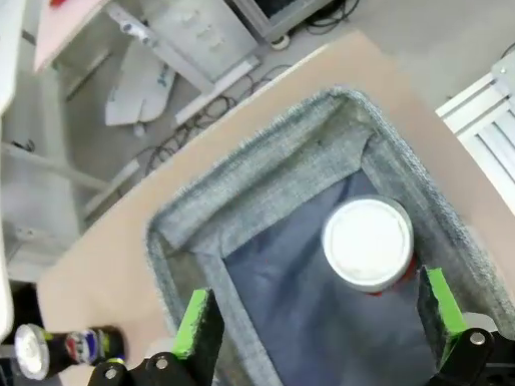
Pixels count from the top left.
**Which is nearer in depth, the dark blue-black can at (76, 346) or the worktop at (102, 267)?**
the dark blue-black can

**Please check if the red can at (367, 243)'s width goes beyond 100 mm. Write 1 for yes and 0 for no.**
0

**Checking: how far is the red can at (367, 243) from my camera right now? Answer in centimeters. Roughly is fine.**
19 cm

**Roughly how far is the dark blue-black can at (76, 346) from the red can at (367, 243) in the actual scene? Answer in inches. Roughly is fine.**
13 in

